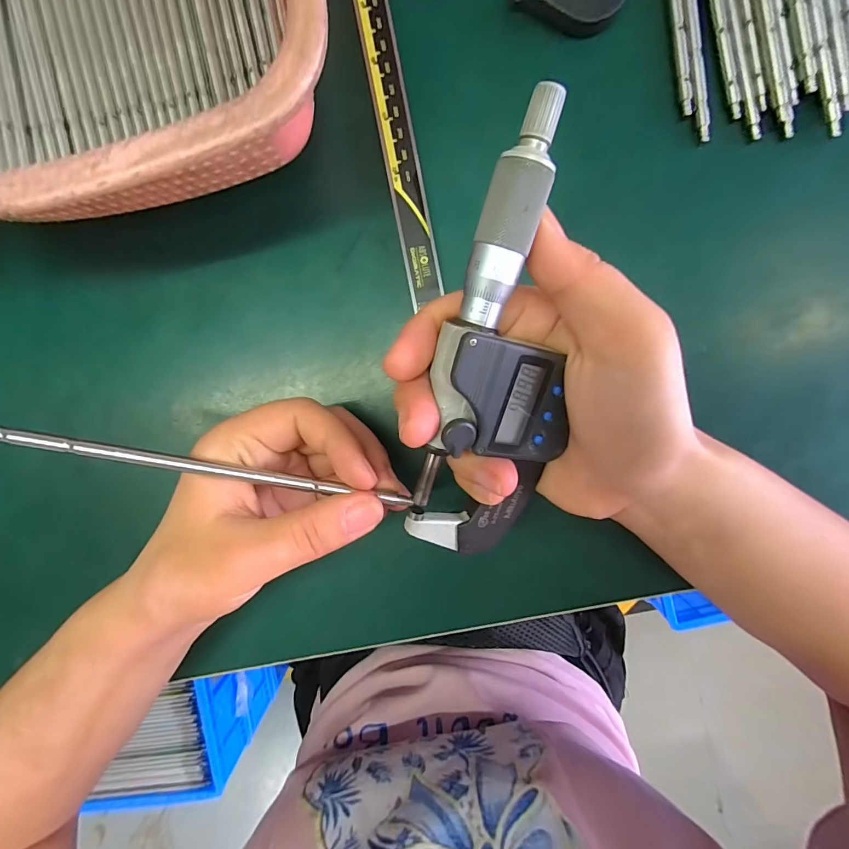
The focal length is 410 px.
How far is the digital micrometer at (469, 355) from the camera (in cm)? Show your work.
Endpoints: (550, 81), (475, 554)
True size ≈ 16.8 cm
Size in pixels = √((550 - 475)² + (554 - 81)²) = 479 px
Distance = focal length × true size / size in pixels = 410 × 16.8 / 479 = 14.4 cm
